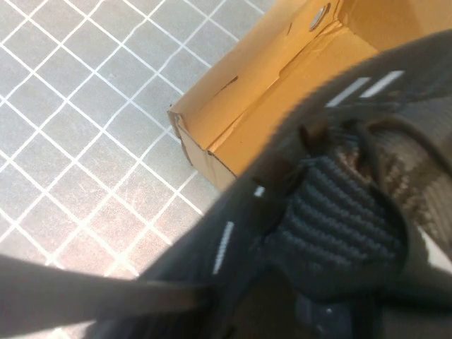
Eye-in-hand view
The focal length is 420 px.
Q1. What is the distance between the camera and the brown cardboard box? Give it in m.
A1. 0.372

